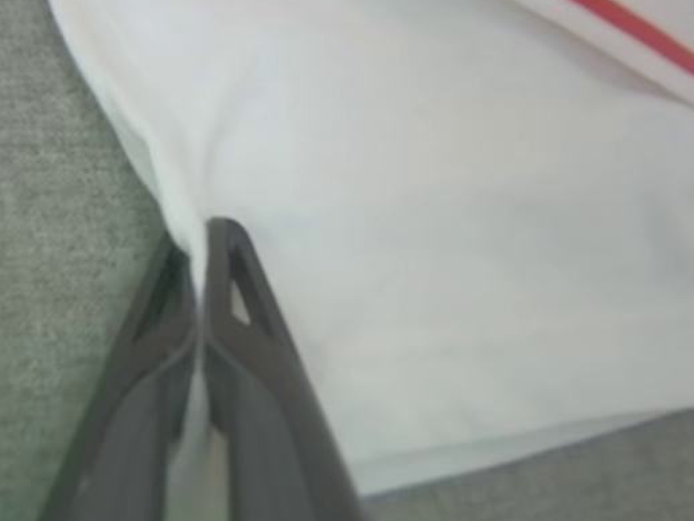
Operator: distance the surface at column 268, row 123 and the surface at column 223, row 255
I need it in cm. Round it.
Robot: About 3 cm.
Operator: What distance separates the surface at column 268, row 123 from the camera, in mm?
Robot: About 108 mm.
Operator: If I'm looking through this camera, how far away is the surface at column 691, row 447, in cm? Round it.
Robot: About 13 cm.
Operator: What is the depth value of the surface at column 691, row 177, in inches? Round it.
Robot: About 5 in.
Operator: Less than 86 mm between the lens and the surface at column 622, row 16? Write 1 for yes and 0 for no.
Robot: 0
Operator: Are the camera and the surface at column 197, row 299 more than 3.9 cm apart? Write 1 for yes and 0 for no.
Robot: 1
